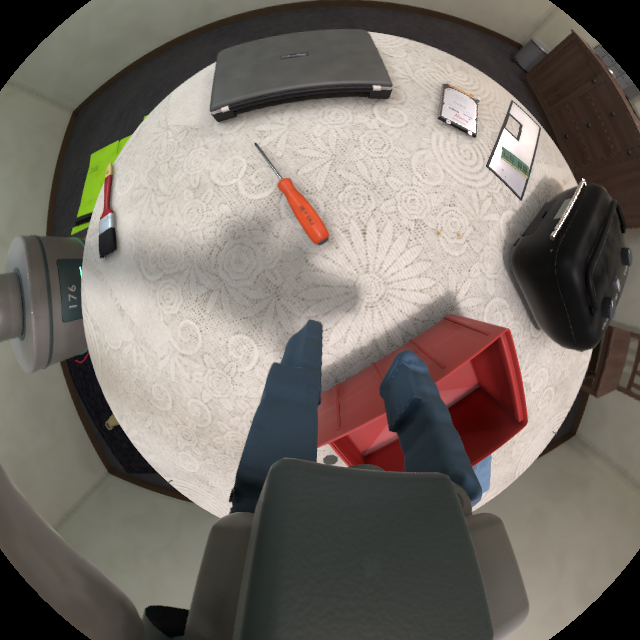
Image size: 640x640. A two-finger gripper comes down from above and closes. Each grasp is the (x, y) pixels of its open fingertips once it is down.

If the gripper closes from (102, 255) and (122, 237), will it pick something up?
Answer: No

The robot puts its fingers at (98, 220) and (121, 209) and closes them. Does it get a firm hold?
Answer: Yes

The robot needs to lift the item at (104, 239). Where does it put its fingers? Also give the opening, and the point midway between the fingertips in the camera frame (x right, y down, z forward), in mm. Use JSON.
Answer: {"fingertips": [[97, 228], [122, 215]], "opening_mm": 86, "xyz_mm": [-396, -183, 291]}

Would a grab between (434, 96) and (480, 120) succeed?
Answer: Yes

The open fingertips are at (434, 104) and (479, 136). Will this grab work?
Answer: Yes

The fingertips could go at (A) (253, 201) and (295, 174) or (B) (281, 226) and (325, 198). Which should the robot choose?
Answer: B

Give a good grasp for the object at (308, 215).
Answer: [[288, 221], [318, 203]]

